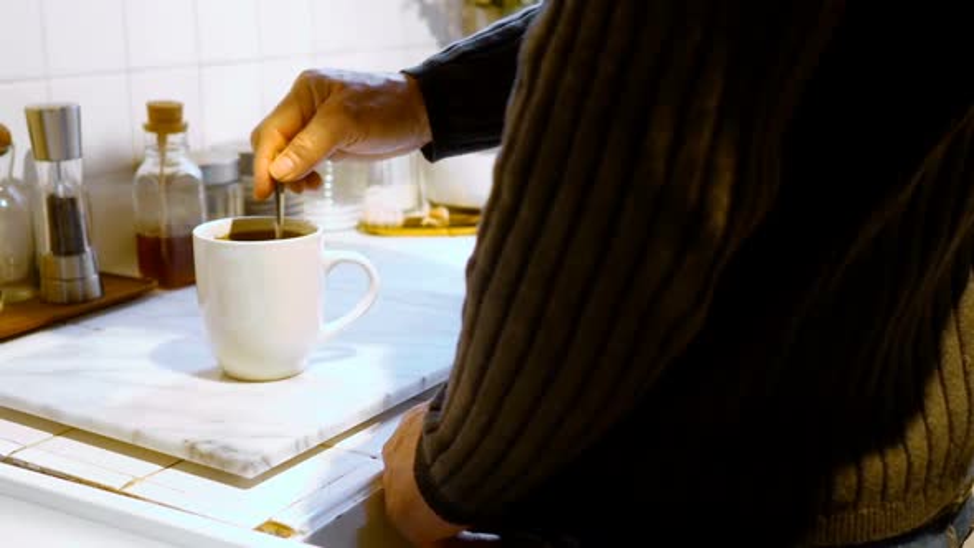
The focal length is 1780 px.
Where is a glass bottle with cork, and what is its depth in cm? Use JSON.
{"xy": [167, 198], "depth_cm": 146.2}
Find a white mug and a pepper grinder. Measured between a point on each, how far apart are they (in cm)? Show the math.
White mug: at (268, 296), depth ≈ 120.9 cm
Pepper grinder: at (61, 207), depth ≈ 136.8 cm
Offset in the image plane ≈ 19.1 cm
Depth offset = 136.8 − 120.9 = 15.9 cm
Total distance = √(offset in the image plane² + depth offset²) = √(19.1² + 15.9²) = 24.9 cm
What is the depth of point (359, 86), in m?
1.293
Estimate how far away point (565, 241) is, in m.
0.924
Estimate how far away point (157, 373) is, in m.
1.247
